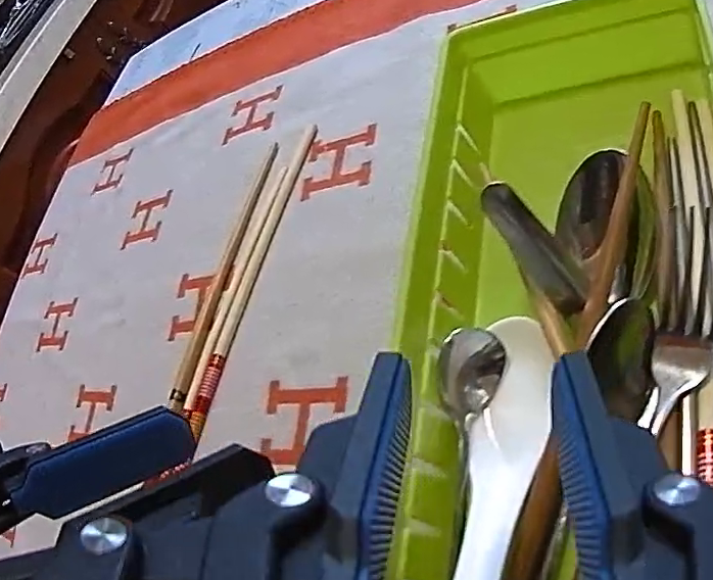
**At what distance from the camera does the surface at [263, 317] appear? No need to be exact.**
about 32 cm

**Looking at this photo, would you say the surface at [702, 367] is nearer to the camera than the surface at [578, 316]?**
yep

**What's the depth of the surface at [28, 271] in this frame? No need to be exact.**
about 54 cm

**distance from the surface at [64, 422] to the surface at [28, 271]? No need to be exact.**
about 22 cm

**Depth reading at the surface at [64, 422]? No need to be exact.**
about 38 cm

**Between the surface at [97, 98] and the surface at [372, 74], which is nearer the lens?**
the surface at [372, 74]

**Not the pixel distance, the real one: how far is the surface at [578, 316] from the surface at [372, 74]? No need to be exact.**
about 24 cm

